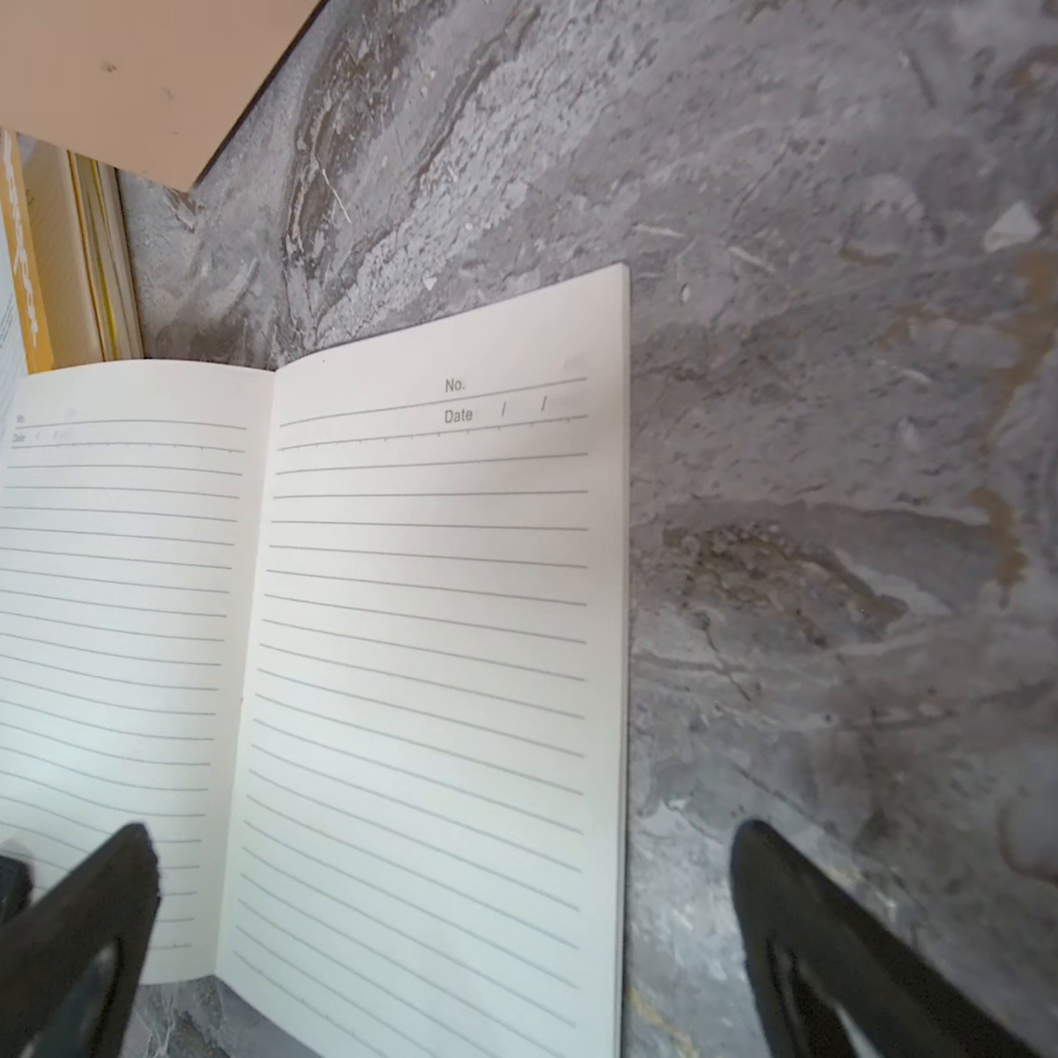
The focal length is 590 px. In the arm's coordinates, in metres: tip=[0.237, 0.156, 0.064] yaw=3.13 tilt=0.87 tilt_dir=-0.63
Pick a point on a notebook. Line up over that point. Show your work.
Notebook: pixel (296, 644)
Going straight down, the gripper lands at: (618, 765)
Gap right in the picture ≈ -0.126 m
Gap up in the picture ≈ 0.009 m
Picture right, in the arm's axes = (cos(yaw), sin(yaw)) = (cos(3.13), sin(3.13)) = (-1.000, 0.012)
Picture up, in the arm's axes = (-sin(yaw), cos(yaw)) = (-0.012, -1.000)
Move = gap right · picture right + gap up · picture up = -0.126 · (-1.000, 0.012) + 0.009 · (-0.012, -1.000) = (0.126, -0.011) m
Goal = tip + move = (0.237, 0.156) + (0.126, -0.011) = (0.363, 0.145) m
Length of the move = √(0.126² + (-0.011)²) = 0.126 m
Lined up to begin with (within 0.02 m)? 0.126 ≥ 0.02, so no
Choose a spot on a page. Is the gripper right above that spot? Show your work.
Page: pixel (425, 831)
Going straight down, the gripper lands at: (618, 765)
Gap right in the picture ≈ -0.061 m
Gap up in the picture ≈ -0.035 m
Picture right, in the arm's axes = (cos(yaw), sin(yaw)) = (cos(3.13), sin(3.13)) = (-1.000, 0.012)
Picture up, in the arm's axes = (-sin(yaw), cos(yaw)) = (-0.012, -1.000)
Move = gap right · picture right + gap up · picture up = -0.061 · (-1.000, 0.012) + (-0.035) · (-0.012, -1.000) = (0.061, 0.034) m
Goal = tip + move = (0.237, 0.156) + (0.061, 0.034) = (0.298, 0.190) m
Length of the move = √(0.061² + 0.034²) = 0.070 m
Lined up (within 0.02 m)? 0.070 ≥ 0.02, so no
